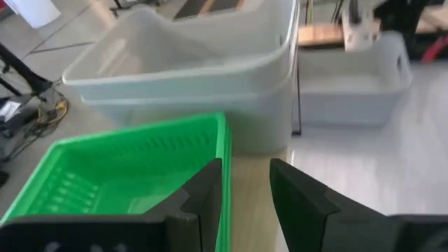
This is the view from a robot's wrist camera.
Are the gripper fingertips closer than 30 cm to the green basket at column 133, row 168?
yes
